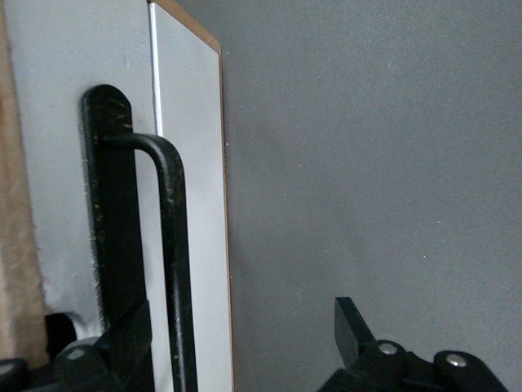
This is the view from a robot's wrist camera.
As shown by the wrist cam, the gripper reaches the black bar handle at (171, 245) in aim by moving up.
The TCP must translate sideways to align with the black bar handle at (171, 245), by 29 millimetres to the left.
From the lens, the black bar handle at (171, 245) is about 134 millimetres away.
